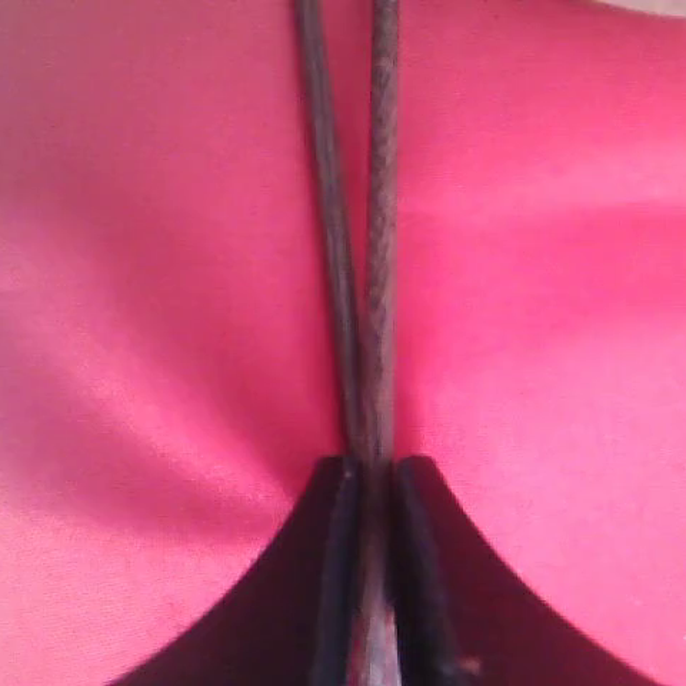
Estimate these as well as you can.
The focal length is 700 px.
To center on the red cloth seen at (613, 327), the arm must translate right.
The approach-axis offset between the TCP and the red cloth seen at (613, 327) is 23 mm.
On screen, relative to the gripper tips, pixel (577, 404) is higher.
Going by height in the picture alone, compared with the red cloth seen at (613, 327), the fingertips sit lower.
